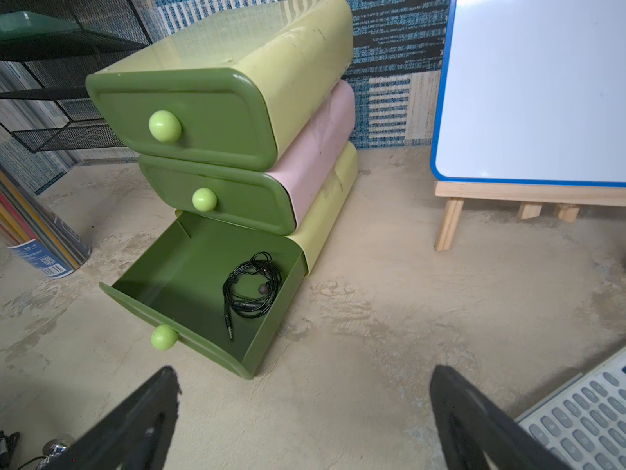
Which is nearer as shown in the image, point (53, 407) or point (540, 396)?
point (540, 396)

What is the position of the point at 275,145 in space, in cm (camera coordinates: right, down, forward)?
(-2.9, -6.4, 20.2)

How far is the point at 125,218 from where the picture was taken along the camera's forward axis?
486 millimetres

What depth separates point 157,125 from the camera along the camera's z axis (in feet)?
0.700

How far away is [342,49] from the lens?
0.910ft

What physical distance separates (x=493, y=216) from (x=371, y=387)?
0.872 feet

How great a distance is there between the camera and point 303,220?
0.292 metres

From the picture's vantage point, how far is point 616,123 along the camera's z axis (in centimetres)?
23.2

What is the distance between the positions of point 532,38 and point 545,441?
29.8 cm

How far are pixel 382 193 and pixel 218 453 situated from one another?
36.3cm

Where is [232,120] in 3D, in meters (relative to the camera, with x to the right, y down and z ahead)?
(-0.061, -0.081, 0.197)

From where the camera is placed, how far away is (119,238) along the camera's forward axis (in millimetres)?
450

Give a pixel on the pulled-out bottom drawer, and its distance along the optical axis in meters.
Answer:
[178, 264], 0.376 meters

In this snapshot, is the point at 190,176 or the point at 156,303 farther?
the point at 156,303

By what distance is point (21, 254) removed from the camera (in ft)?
1.194

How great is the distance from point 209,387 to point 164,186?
217 mm

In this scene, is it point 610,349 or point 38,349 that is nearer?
point 610,349

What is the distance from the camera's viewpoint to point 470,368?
0.247m

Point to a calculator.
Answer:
(605, 407)
